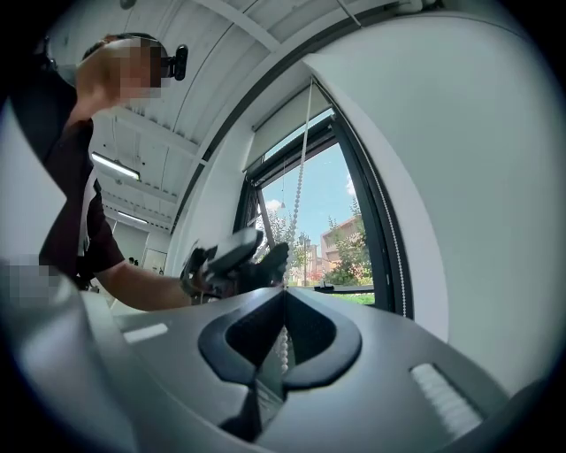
Distance of point [336, 244] from the lens? (Unit: cm)
Answer: 58.8
Estimate, in the real 3D scene, the distance from point [248, 113] to the roller blind at [280, 124]. (Unit: cm)
Answer: 52.5
How far into the scene is the roller blind at [280, 124], counting from the camera? (Unit: cm)
Answer: 75.4
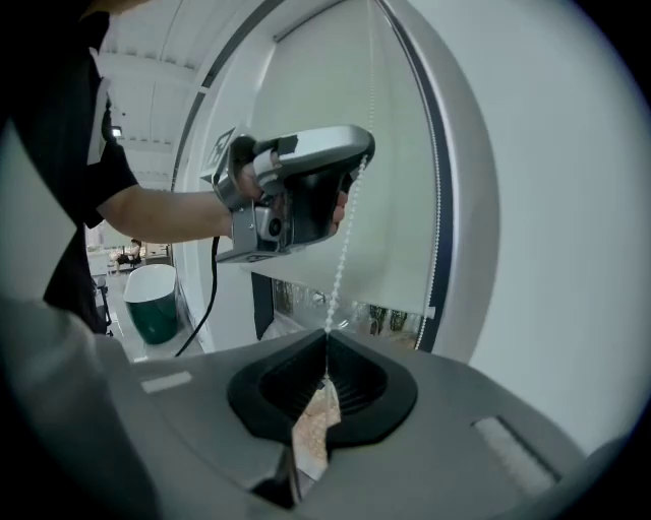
Distance of point [225, 355] from the lens? (Unit: cm)
Answer: 5.9
Estimate, in the real 3D scene, the distance from the roller blind at [401, 223] to point [308, 272]. (Unit: cm)
Answer: 27.3
How far into the scene is point [390, 355], counting from the camera? (Unit: cm)
Answer: 7.2
